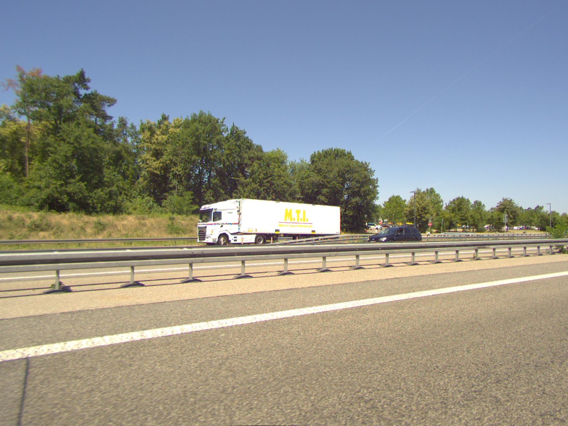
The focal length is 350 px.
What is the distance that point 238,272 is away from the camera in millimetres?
8644

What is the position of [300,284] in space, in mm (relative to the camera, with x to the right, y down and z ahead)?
(331, 1450, 7429)

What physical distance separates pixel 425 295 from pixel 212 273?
4.77 metres

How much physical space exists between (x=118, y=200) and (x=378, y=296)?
45271 millimetres

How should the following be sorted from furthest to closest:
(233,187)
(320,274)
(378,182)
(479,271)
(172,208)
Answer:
(378,182), (233,187), (172,208), (479,271), (320,274)

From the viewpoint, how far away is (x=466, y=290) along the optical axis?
7.41 m

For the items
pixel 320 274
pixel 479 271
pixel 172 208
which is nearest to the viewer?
pixel 320 274

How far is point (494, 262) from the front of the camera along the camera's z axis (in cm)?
1221

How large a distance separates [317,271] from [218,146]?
45.9 m

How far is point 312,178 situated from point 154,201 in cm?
2507

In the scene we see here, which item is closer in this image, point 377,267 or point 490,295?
point 490,295

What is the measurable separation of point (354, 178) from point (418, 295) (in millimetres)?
55281

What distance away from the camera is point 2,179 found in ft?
131

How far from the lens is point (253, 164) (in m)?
50.6

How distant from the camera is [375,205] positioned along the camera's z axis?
66861 millimetres

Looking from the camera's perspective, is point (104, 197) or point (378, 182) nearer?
point (104, 197)

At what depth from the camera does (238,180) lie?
55268mm

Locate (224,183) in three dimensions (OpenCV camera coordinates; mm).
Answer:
(-9115, -4409, 52919)

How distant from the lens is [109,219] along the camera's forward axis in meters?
33.9

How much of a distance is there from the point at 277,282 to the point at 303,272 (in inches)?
61.0

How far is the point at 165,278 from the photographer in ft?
25.7

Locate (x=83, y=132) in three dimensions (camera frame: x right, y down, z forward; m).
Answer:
(-23.40, -9.06, 39.74)

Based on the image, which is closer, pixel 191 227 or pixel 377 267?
pixel 377 267
